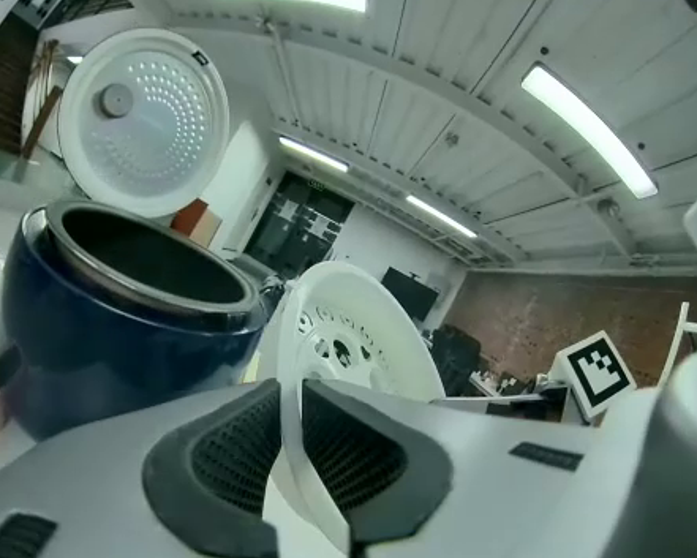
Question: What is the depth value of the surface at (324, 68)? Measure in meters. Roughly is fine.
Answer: Somewhere near 2.0 m.

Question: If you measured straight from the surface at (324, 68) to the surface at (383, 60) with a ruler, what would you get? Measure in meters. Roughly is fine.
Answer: My estimate is 0.8 m.

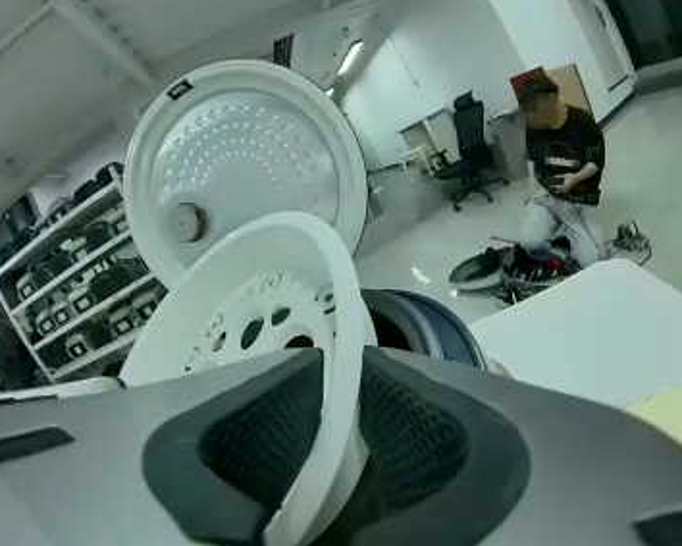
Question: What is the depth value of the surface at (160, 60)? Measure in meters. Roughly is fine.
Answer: Somewhere near 2.2 m.

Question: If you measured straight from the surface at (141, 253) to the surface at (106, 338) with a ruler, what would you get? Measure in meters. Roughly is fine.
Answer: My estimate is 3.2 m.

